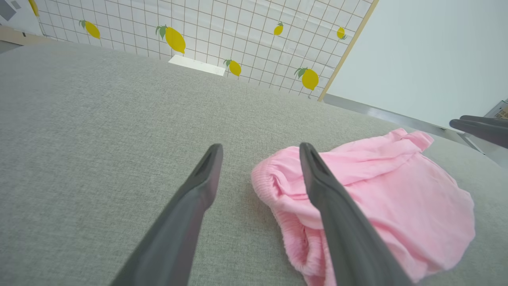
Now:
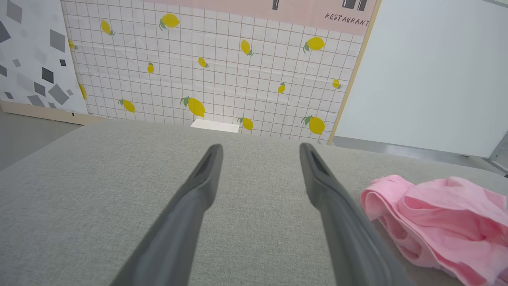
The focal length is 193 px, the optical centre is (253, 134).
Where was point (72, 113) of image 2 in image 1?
[23, 33]
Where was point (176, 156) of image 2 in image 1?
[141, 97]
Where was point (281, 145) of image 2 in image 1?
[275, 97]
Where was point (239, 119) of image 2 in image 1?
[225, 61]
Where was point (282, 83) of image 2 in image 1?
[280, 23]
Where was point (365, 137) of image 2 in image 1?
[355, 98]
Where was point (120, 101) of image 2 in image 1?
[81, 22]
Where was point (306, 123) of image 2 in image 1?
[300, 75]
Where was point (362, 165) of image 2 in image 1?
[361, 130]
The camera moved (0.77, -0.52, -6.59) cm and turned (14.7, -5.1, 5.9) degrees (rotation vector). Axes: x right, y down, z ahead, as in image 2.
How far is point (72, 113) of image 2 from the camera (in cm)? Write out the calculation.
In image 1: (23, 33)
Lens distortion: too large to triangulate
Estimated depth ~ 100.3 cm
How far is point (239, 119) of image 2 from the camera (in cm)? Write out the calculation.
In image 1: (225, 61)
Lens distortion: small
Without the rotation = (225, 61) rotated by (-14.7, 5.1, -5.9) degrees = (239, 116)
Parallax in y = 116 - 119 = -3 px, too small to triangulate
Estimated depth ~ 95.1 cm
